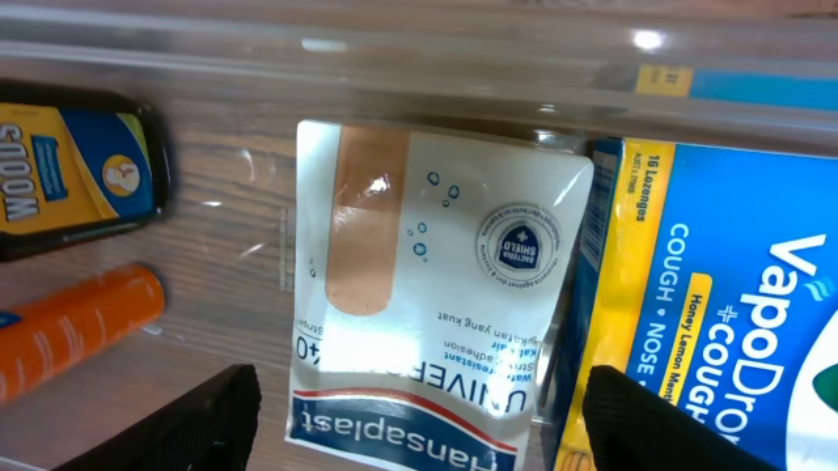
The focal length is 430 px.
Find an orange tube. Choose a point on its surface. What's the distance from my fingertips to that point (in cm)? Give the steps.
Where the fingertips would meet: at (414, 389), depth ≈ 9.5 cm
Orange tube: at (56, 329), depth ≈ 14.3 cm
Forward = object depth − fingertip depth = 14.3 − 9.5 = 4.8 cm
Right of the fingertips ≈ -12.1 cm
Down from the fingertips ≈ -0.2 cm
Straight-line distance = √(forward² + right² + down²) = √(4.8² + (-12.1)² + (-0.2)²) = 13.0 cm
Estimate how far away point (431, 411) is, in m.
0.12
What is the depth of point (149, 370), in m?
0.20
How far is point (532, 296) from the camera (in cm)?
11.3
